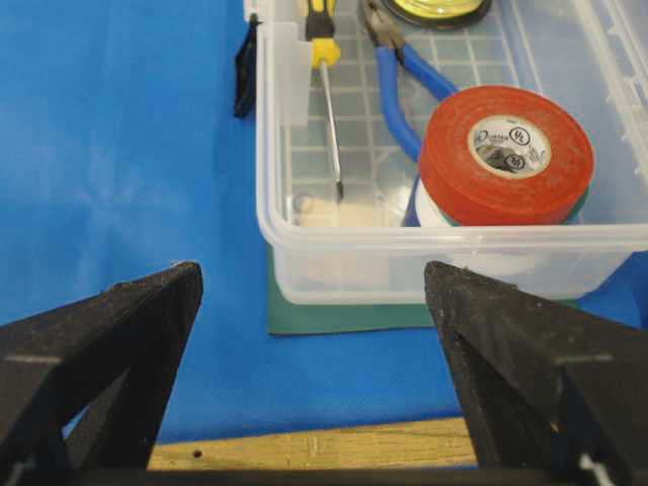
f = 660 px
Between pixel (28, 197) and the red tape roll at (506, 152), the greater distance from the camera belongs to pixel (28, 197).
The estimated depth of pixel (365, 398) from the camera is 12.5in.
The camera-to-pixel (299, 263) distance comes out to 11.5in.
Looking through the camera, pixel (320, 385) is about 12.6in away.
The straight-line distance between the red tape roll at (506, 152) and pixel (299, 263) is 4.2in.
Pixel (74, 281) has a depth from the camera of 13.6in.
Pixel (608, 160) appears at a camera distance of 13.4in.
